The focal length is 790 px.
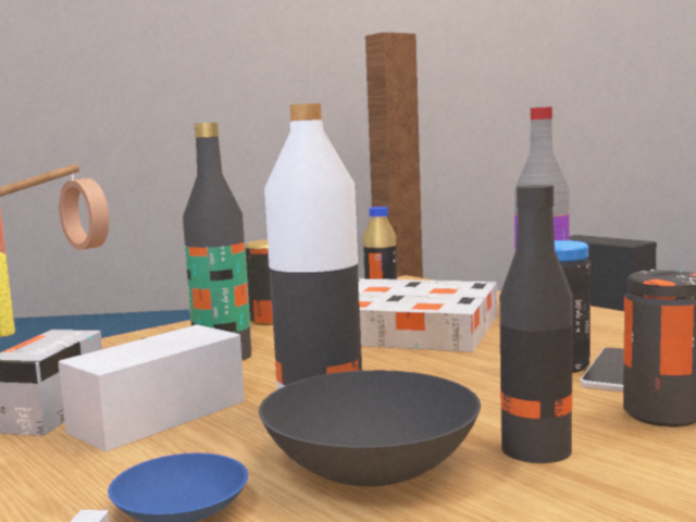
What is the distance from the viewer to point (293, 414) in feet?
2.358

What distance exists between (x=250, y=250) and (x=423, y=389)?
1.629 ft

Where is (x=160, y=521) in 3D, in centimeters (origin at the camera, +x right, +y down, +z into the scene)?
(-13.5, 18.8, 56.6)

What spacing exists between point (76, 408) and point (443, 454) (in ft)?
1.192

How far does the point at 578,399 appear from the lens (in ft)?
2.701

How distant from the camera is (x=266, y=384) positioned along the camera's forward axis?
0.910 metres

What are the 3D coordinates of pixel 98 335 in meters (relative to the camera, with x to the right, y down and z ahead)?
(-0.279, 0.083, 0.877)

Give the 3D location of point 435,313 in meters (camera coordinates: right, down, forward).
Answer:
(0.111, 0.067, 1.011)

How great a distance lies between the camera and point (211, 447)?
2.405 ft

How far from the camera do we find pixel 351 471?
603 millimetres

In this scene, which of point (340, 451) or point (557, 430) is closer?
point (340, 451)

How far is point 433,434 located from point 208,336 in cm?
26.9

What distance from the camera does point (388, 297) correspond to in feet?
3.635

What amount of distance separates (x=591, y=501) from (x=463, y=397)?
14.0 cm

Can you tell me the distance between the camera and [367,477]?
2.000 feet

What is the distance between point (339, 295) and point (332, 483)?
18.3cm

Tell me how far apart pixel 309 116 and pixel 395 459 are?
0.332 m

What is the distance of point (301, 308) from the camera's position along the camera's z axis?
0.751m

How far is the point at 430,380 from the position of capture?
2.434 ft

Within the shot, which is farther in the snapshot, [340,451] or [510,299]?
[510,299]
